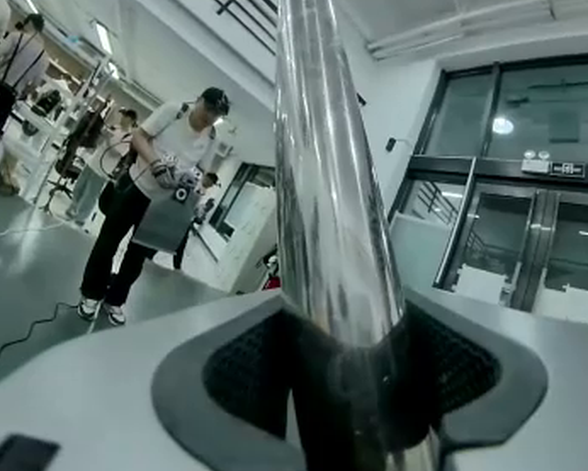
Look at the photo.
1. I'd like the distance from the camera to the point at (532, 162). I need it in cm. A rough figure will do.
around 193 centimeters
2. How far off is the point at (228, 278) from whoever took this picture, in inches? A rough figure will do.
around 171 inches
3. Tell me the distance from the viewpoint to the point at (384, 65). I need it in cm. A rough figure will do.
around 411 centimeters
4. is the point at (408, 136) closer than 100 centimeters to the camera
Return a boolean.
false
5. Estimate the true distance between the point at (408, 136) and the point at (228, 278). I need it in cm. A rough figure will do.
around 357 centimeters
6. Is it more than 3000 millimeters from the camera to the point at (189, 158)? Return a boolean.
false
